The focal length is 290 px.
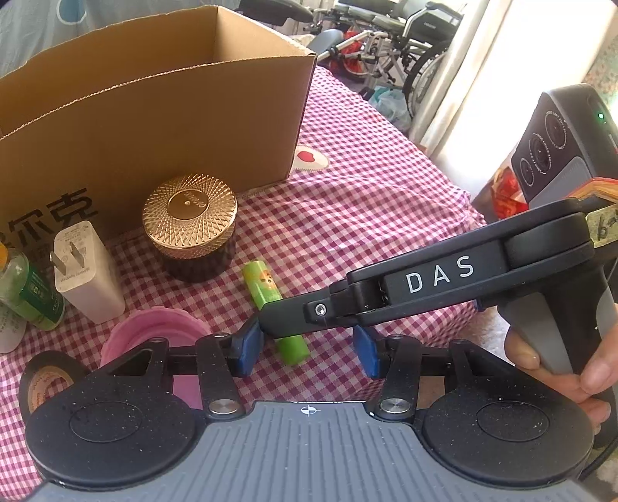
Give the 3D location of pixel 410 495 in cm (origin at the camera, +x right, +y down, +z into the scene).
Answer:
(1.8, 4.2, 3.6)

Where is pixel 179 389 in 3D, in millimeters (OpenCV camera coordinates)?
(-69, 70, 128)

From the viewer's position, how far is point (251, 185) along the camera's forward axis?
8.35 inches

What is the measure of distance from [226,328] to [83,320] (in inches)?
3.86

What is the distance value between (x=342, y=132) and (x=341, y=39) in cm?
83.5

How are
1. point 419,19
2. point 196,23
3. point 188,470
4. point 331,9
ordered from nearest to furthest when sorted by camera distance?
1. point 188,470
2. point 196,23
3. point 419,19
4. point 331,9

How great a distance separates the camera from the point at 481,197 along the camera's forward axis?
1.037 metres

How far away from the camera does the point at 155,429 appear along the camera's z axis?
0.161ft

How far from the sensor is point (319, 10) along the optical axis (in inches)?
38.98

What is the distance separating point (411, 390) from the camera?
0.067 metres

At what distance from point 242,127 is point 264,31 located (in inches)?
3.95

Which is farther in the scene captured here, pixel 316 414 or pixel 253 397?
pixel 253 397

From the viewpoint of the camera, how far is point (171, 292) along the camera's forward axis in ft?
0.537

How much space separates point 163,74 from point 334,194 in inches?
6.38

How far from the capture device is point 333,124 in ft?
0.993

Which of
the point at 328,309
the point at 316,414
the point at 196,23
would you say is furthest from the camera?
the point at 196,23

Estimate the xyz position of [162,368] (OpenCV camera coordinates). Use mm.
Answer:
(-45, 34, 75)

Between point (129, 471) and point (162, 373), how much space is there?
3.9cm

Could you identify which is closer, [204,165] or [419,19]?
[204,165]

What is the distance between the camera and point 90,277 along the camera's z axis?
0.370 ft

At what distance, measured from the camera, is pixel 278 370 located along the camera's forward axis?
0.505 ft

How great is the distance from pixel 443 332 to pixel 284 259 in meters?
0.132

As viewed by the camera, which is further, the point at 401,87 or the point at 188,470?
the point at 401,87
